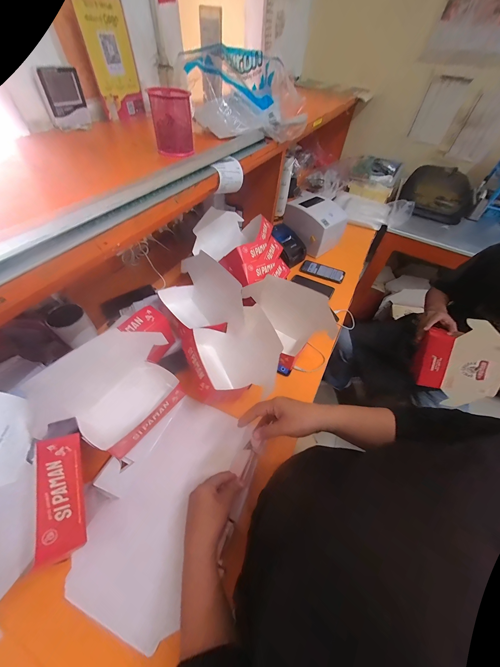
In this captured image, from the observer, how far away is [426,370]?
2.356 feet

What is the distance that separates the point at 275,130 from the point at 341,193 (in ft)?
2.867

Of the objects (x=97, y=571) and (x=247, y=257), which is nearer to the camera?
(x=97, y=571)

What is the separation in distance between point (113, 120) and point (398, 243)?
1299mm

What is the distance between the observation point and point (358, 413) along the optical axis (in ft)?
1.192

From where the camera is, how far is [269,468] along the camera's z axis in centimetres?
52.6

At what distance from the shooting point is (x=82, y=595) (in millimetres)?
363

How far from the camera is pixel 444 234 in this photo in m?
1.306

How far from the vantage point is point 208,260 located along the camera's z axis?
2.040 ft

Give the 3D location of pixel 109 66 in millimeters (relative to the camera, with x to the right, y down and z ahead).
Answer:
(-356, -674, 587)

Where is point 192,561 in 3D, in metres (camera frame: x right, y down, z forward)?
(-0.082, 0.329, 0.334)

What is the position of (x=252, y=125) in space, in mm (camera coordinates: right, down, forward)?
(7, -542, 606)

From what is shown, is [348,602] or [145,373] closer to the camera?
[348,602]

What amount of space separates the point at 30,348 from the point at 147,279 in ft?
1.259

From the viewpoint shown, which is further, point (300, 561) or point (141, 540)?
point (141, 540)

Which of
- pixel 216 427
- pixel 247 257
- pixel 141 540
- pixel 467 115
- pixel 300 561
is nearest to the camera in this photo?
pixel 300 561

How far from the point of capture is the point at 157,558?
41.8cm

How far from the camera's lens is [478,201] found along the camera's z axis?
1295 millimetres

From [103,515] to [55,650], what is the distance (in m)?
0.155

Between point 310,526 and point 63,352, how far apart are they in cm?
69.2

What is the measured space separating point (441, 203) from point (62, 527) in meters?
1.818

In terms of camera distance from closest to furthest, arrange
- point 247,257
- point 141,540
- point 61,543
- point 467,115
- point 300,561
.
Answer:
point 61,543, point 300,561, point 141,540, point 247,257, point 467,115

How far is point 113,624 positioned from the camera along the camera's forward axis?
0.352m
